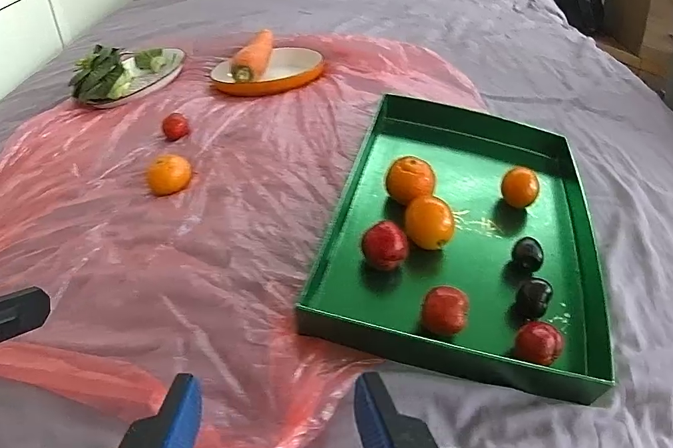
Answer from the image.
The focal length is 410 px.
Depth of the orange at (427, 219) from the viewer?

29.0 cm

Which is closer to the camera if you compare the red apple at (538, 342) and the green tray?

the red apple

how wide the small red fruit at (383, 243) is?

3.4 cm

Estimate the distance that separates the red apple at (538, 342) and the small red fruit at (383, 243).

12.9 cm

